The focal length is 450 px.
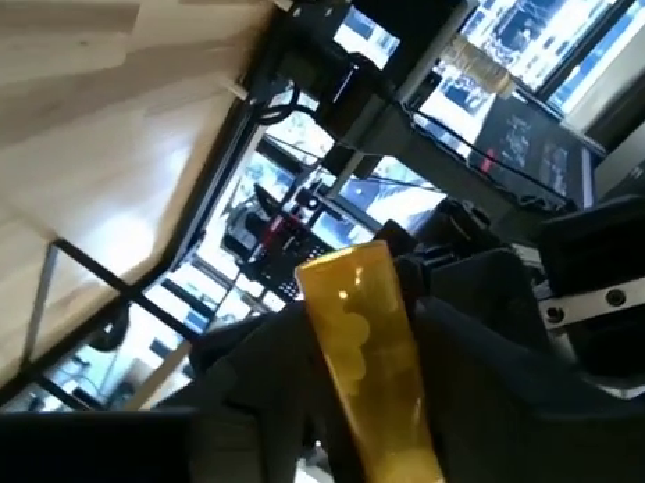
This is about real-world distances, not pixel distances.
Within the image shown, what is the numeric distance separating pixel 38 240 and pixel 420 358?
352 mm

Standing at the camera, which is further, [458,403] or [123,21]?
[123,21]

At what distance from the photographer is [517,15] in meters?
2.958

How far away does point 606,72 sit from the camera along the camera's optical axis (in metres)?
2.734

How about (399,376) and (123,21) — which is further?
(123,21)

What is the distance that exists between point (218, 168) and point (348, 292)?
535 millimetres

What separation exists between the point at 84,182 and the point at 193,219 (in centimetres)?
28.3

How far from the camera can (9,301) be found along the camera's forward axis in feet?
1.222

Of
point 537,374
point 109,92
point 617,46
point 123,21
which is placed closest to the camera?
point 537,374

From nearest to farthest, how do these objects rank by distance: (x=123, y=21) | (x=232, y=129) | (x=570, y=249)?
(x=570, y=249)
(x=123, y=21)
(x=232, y=129)

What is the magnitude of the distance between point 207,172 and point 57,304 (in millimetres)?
239

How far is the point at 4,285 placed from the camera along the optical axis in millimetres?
350

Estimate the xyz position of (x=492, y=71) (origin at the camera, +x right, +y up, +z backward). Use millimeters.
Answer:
(373, 373, -977)

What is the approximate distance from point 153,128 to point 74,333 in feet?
0.967

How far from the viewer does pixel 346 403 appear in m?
0.090

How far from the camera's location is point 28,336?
44.5 centimetres

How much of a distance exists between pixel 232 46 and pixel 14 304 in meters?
0.306

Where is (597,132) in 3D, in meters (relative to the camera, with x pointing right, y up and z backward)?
(1.772, 0.704, -2.868)

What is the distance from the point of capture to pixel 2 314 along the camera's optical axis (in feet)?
1.228

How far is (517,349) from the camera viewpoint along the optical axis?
78 mm

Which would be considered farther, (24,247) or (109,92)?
(24,247)

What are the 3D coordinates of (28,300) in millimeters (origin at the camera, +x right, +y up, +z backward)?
(-261, -52, -399)

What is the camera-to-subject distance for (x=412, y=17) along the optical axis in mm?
792
